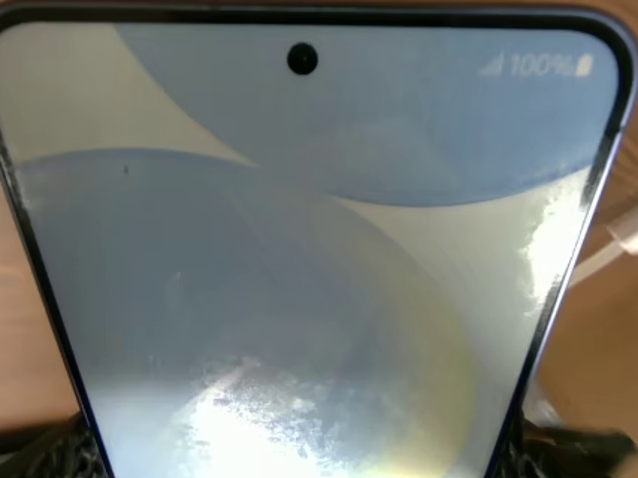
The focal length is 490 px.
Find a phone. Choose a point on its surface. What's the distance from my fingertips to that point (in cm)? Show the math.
Where the fingertips would meet: pixel (304, 438), depth ~ 9.5 cm
Phone: pixel (302, 175), depth ~ 6.0 cm
Forward = object depth - fingertip depth = 6.0 - 9.5 = -3.5 cm
Right of the fingertips ~ 0.0 cm
Down from the fingertips ~ -4.5 cm
Distance = sqrt(forward**2 + right**2 + down**2) = sqrt((-3.5)**2 + 0.0**2 + (-4.5)**2) = 5.7 cm
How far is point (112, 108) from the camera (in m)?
0.056
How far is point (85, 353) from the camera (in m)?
0.075
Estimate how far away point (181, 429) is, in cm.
8.3
